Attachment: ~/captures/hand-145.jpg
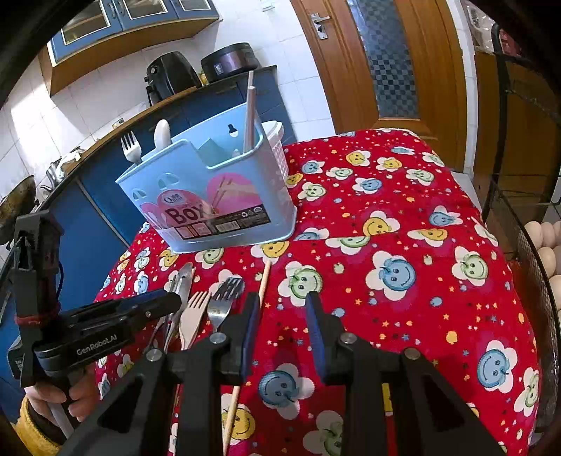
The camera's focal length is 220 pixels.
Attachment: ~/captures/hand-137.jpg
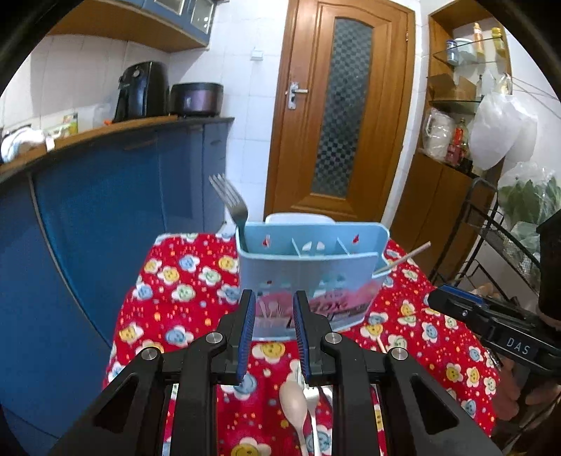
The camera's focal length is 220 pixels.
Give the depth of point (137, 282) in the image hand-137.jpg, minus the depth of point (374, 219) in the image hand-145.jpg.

0.113 m.

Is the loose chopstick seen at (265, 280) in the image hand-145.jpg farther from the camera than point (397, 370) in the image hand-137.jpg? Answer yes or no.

Yes.

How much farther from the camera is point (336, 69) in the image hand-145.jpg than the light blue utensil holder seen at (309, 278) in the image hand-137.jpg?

0.679 m.

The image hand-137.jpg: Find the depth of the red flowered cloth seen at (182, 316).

0.273 m.

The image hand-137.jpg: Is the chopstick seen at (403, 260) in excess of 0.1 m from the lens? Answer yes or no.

Yes.

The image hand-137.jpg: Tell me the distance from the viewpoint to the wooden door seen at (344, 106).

1.111 m.

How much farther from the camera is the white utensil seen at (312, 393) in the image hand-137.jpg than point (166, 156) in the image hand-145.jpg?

0.032 m.

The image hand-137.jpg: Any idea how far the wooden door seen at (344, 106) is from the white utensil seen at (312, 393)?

1.413 m.

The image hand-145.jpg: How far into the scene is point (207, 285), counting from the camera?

0.212 m.

